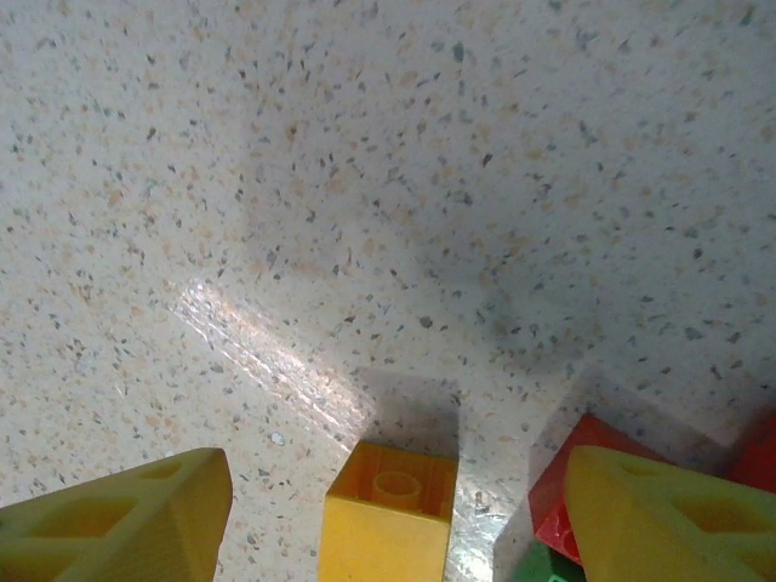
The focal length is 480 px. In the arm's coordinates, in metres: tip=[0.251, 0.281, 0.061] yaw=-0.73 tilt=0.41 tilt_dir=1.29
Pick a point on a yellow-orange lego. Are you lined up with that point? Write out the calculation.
Yellow-orange lego: at (389, 500)
Spot straight below the gripper: (426, 397)
Gap right in the image ≈ -0.006 m
Gap up in the image ≈ -0.019 m
Image right, in the arm's axes = (cos(yaw), sin(yaw)) = (cos(-0.73), sin(-0.73)) = (0.745, -0.667)
Image up, in the arm's axes = (-sin(yaw), cos(yaw)) = (0.667, 0.745)
Move = gap right × image right + gap up × image up = -0.006 × (0.745, -0.667) + (-0.019) × (0.667, 0.745) = (-0.017, -0.010) m
Target = tip + move = (0.251, 0.281) + (-0.017, -0.010) = (0.234, 0.271) m
Distance to move = √((-0.017)² + (-0.010)²) = 0.01972 m
Lined up (within 0.02 m)? 0.01972 < 0.02, so yes
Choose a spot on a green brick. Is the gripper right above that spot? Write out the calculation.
Green brick: at (542, 564)
Spot straight below the gripper: (426, 397)
Gap right in the image ≈ 0.033 m
Gap up in the image ≈ -0.041 m
Image right, in the arm's axes = (cos(yaw), sin(yaw)) = (cos(-0.73), sin(-0.73)) = (0.745, -0.667)
Image up, in the arm's axes = (-sin(yaw), cos(yaw)) = (0.667, 0.745)
Move = gap right × image right + gap up × image up = 0.033 × (0.745, -0.667) + (-0.041) × (0.667, 0.745) = (-0.003, -0.053) m
Target = tip + move = (0.251, 0.281) + (-0.003, -0.053) = (0.248, 0.228) m
Distance to move = √((-0.003)² + (-0.053)²) = 0.053 m
Lined up (within 0.02 m)? 0.053 ≥ 0.02, so no
